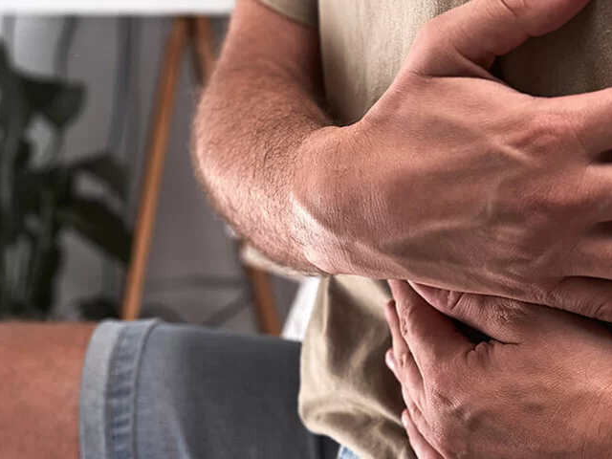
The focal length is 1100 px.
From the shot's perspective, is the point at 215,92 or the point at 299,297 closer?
the point at 215,92

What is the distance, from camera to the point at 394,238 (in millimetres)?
622

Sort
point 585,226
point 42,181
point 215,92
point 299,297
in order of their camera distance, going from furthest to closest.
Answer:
point 42,181, point 299,297, point 215,92, point 585,226

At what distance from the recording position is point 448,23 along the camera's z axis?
0.61 metres

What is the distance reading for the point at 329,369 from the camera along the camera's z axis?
75cm

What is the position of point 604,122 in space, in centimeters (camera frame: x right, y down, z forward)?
(15, -5, 55)

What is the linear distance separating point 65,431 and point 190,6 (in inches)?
36.0

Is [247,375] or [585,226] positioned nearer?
[585,226]

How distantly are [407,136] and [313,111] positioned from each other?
184mm

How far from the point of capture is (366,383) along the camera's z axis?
727mm

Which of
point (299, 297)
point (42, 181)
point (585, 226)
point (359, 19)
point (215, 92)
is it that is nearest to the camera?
point (585, 226)

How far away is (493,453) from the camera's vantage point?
24.4 inches

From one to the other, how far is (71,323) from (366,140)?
48 centimetres

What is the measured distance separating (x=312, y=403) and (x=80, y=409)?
216 millimetres

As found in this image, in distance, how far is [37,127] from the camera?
7.90ft

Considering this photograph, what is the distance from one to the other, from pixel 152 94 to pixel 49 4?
64cm

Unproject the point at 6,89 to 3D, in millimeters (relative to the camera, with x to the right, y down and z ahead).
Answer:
(-510, -240, 1924)

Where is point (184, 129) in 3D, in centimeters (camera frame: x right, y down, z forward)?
(-25, -21, 232)

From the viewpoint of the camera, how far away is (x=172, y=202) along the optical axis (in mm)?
2382

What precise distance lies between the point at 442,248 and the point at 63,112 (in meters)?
1.48

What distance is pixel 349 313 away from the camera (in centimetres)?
76

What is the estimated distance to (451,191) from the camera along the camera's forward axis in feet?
1.96

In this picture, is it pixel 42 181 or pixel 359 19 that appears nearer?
pixel 359 19
